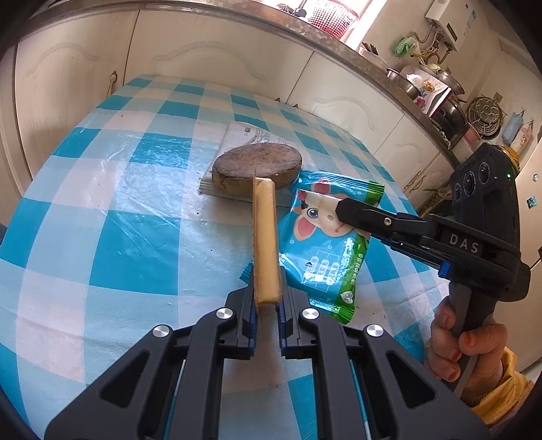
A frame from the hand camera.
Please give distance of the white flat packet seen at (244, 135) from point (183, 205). about 4.8 inches
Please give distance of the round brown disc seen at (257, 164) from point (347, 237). about 3.4 inches
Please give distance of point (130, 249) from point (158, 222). about 1.1 inches
